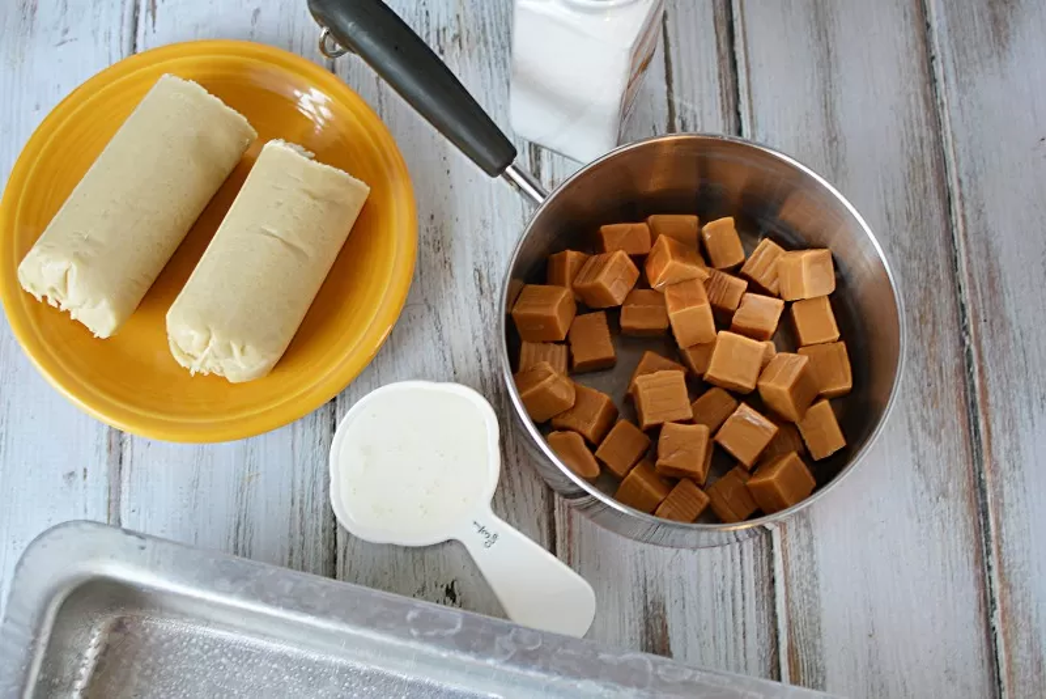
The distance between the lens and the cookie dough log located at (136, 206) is 61.8 centimeters.
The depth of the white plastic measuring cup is 61.9 centimeters.
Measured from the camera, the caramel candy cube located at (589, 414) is 61.8 centimeters away.
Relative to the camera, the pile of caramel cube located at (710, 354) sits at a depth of 62.9 centimeters.
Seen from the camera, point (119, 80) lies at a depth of 65.3 centimeters.
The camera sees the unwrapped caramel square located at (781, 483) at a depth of 60.1 centimeters.
